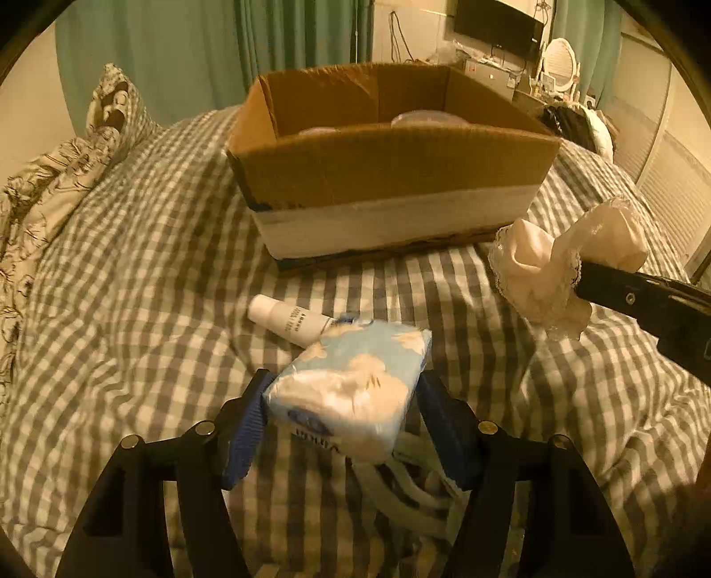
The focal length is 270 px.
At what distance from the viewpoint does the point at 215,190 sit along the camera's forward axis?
9.67 inches

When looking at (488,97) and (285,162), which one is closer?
(285,162)

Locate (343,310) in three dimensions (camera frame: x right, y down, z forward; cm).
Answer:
(-0.1, 0.4, 18.9)

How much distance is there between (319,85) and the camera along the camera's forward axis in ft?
0.711

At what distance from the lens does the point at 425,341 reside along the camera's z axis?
0.121 metres

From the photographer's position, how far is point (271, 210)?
143 millimetres

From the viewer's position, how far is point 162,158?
0.295m

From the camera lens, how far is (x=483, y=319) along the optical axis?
0.166 meters

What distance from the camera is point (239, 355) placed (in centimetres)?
17.7

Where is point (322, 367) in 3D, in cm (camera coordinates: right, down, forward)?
(-0.9, 2.4, 10.3)

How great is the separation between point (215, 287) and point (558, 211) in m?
0.364

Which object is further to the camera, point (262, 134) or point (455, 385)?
point (262, 134)

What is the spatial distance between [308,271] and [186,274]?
0.334 feet

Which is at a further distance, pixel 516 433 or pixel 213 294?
pixel 213 294

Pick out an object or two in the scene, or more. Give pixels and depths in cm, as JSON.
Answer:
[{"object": "white tube", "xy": [289, 320], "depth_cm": 16.8}, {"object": "blue-and-white tissue pack", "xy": [356, 383], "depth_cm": 9.6}, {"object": "open cardboard box", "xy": [391, 178], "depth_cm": 13.6}]

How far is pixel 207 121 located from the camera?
36.8cm

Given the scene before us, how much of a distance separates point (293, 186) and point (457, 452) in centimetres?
13.6

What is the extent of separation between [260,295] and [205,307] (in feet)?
0.176
